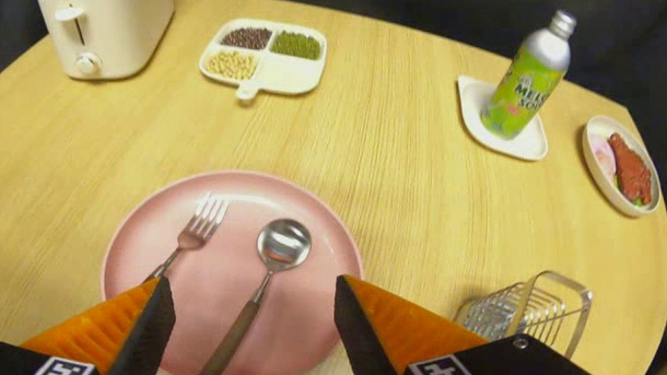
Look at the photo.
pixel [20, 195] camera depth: 268 millimeters
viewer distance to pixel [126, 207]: 293 millimeters
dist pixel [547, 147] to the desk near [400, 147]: 221 millimeters
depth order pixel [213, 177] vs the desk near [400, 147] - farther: the desk near [400, 147]
